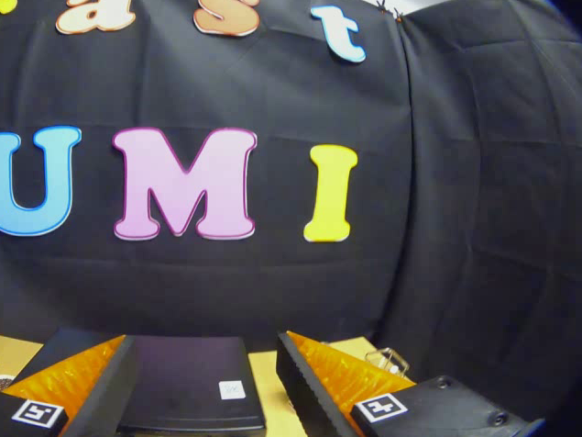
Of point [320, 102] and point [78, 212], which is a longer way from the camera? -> point [320, 102]
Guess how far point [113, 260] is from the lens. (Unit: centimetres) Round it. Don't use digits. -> sixty-seven centimetres
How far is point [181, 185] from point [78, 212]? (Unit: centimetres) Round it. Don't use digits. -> twenty-eight centimetres
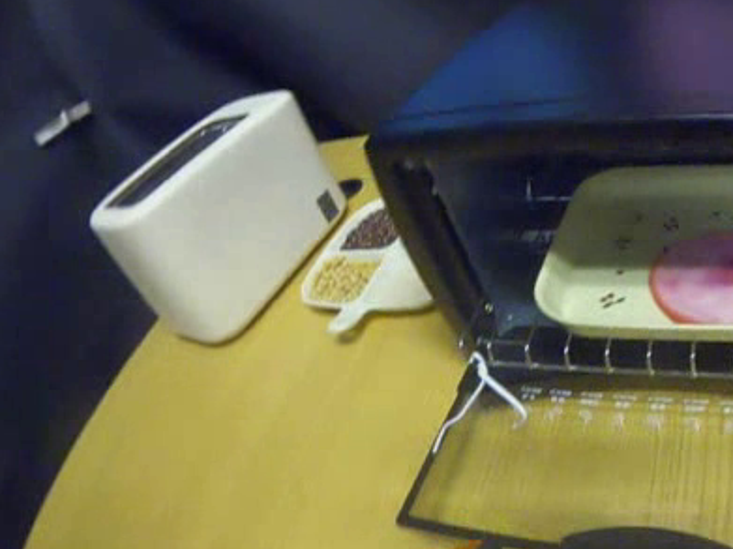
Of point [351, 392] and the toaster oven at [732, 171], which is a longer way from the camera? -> point [351, 392]
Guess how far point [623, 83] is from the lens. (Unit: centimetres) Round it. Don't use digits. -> twenty-two centimetres
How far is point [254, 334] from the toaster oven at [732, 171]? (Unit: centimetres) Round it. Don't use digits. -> forty centimetres
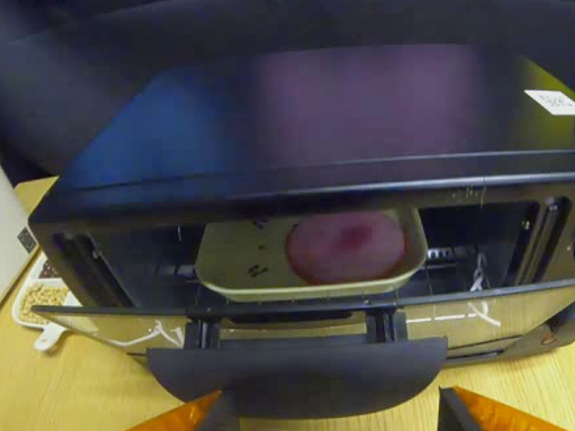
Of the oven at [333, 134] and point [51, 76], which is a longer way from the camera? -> point [51, 76]
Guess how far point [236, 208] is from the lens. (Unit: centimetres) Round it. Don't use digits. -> sixteen centimetres
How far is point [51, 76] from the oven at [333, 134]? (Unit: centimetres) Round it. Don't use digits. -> sixty-eight centimetres
